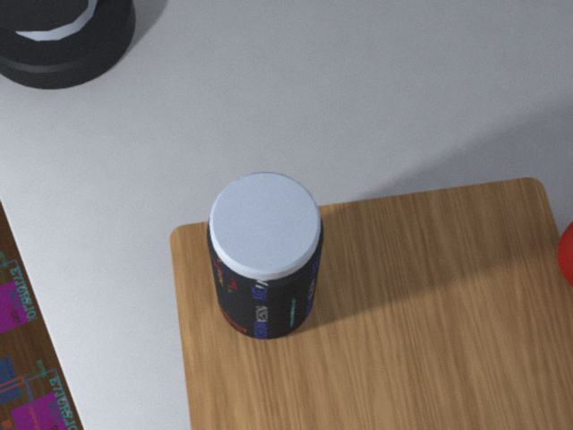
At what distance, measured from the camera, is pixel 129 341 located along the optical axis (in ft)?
2.161

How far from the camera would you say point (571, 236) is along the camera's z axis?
0.648 m

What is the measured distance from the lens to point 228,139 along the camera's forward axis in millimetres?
730

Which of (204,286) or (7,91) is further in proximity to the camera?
(7,91)

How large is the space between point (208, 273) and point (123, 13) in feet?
0.793

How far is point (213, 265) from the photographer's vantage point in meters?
0.563

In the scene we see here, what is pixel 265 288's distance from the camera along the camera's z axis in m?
0.539

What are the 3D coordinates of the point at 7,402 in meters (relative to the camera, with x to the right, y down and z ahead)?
(-0.416, 0.280, 1.268)

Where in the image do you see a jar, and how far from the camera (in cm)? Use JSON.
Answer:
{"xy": [265, 253], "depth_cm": 52.7}

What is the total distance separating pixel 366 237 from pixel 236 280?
0.185 meters

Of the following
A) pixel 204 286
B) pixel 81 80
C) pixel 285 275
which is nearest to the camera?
pixel 285 275

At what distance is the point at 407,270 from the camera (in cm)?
68.5

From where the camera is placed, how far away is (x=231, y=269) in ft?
1.758

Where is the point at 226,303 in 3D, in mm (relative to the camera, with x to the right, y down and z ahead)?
(-43, 63, 609)

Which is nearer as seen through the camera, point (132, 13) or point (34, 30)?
point (34, 30)

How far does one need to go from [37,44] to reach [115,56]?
66 millimetres

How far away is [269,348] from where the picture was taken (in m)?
0.658

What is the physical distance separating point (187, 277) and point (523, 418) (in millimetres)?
280
